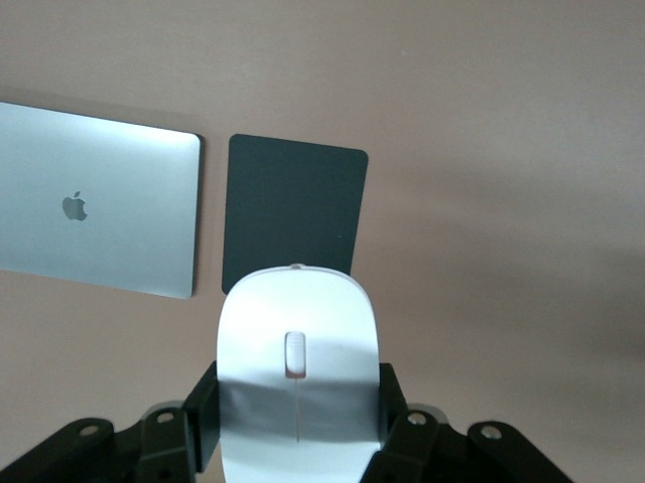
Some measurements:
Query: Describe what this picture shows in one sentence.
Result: A black gripper holds a white computer mouse above a beige surface, where a silver laptop lies next to a dark rectangular pad.
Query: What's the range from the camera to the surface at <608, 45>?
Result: 16.3 inches
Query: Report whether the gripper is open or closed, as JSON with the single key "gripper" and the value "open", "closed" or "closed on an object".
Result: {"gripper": "closed on an object"}
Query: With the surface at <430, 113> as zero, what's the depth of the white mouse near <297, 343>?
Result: -11.7 inches
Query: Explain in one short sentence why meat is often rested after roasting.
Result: Resting helps the meat keep its juices when it is cut.
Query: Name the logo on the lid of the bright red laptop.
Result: The laptop is silver, with an Apple logo.
